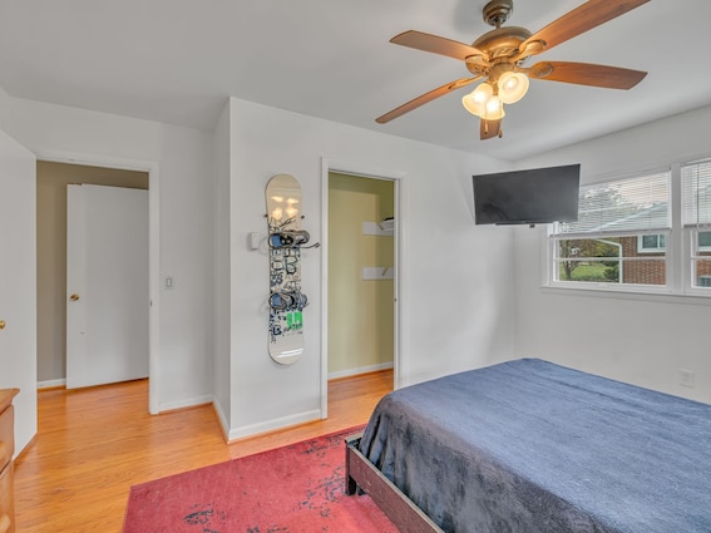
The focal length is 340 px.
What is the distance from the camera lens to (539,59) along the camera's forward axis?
6.46 feet

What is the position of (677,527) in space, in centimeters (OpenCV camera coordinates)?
(88, 71, 93)

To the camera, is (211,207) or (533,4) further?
(211,207)

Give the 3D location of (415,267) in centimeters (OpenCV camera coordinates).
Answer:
(58, 1, 326)

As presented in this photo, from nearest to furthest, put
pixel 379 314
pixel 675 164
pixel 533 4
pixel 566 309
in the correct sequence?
1. pixel 533 4
2. pixel 675 164
3. pixel 566 309
4. pixel 379 314

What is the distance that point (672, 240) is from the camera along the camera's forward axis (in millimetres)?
2784

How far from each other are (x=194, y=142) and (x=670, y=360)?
436cm

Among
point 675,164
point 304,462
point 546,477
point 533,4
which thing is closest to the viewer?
point 546,477

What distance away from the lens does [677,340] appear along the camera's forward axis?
270 cm

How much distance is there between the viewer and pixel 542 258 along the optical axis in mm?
3667

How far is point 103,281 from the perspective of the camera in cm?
338

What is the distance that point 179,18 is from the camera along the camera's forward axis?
1603 mm

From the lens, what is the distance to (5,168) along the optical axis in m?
1.98

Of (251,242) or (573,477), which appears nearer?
(573,477)

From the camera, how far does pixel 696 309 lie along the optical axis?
2.61 m

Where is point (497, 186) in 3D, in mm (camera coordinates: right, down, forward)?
(1367, -777, 3281)

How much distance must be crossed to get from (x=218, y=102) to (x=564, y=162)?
3.30 meters

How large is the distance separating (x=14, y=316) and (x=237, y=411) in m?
1.51

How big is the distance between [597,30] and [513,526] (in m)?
2.23

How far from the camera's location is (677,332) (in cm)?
270

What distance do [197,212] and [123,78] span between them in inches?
44.7

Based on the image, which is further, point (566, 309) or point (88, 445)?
point (566, 309)

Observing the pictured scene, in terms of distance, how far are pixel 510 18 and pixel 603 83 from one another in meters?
0.53
